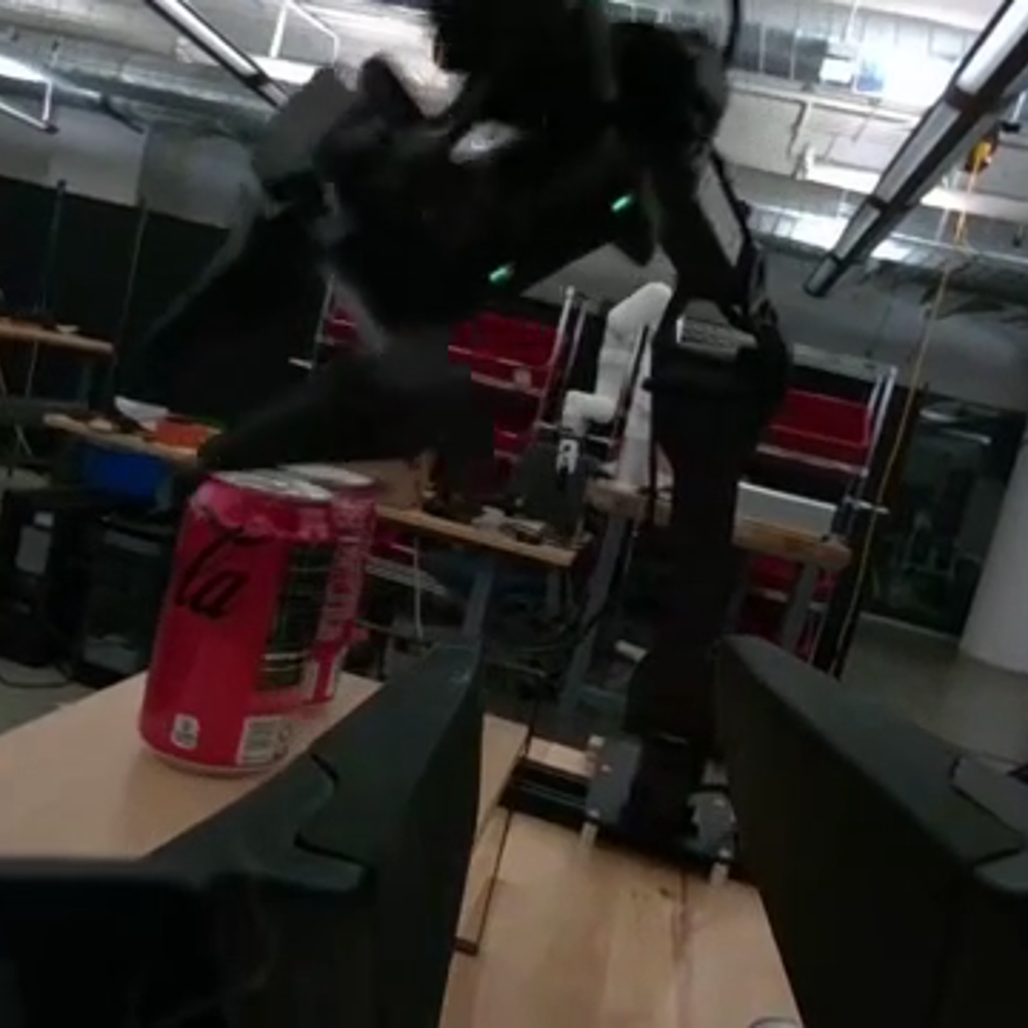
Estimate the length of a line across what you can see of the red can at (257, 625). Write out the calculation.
Actual span: about 6.6 cm
Edge pixels: (163, 604), (316, 639)
Apparent span = sqrt((316 - 163)^2 + (639 - 604)^2) = 157 px
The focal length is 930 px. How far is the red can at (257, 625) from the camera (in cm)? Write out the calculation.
Depth = focal length * actual span / apparent span = 930 * 6.6 / 157 = 39.1 cm
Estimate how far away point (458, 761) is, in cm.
8.5
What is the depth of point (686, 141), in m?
0.40
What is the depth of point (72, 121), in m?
4.71
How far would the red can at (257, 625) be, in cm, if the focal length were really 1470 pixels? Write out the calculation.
Depth = focal length * actual span / apparent span = 1470 * 6.6 / 157 = 61.8 cm
